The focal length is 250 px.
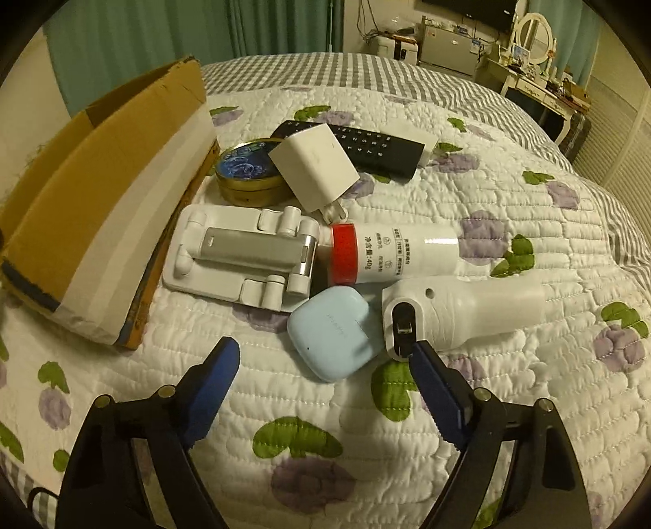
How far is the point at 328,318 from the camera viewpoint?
136 mm

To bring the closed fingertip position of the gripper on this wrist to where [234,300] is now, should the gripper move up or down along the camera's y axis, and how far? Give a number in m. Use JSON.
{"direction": "up", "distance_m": 0.019}

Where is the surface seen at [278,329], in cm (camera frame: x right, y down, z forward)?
(-2.8, 3.4, 14.7)

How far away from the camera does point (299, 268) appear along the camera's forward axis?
0.14m

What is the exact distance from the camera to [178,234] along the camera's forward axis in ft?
0.51

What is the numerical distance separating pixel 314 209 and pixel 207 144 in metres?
0.13

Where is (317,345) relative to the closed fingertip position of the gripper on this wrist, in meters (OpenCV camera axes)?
(-0.005, 0.002, 0.002)

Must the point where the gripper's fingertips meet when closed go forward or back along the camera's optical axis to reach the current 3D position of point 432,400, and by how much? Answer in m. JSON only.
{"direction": "back", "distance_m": 0.051}

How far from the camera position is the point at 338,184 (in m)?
0.16

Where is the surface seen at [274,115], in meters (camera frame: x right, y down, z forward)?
(-0.060, -0.188, 0.255)

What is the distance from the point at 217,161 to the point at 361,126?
0.16m

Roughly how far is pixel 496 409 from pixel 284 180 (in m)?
0.18

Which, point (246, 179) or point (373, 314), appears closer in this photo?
point (373, 314)

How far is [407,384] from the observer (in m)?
0.13

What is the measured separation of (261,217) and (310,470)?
0.16 metres

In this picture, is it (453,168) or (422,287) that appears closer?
(422,287)

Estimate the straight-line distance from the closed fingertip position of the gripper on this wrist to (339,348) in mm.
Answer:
8

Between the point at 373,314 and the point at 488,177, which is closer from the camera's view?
the point at 373,314

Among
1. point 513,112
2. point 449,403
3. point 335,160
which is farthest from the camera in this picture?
point 513,112

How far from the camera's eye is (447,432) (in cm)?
6.2

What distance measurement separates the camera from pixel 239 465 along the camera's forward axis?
0.358 feet

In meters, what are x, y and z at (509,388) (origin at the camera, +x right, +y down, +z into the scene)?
(0.110, 0.069, 0.109)

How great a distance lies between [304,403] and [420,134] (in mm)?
246

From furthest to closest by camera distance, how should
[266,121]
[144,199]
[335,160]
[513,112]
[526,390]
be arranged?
[513,112]
[266,121]
[335,160]
[144,199]
[526,390]

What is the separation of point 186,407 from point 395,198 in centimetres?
18.4

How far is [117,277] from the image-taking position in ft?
0.35

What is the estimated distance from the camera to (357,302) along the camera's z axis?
0.457 feet
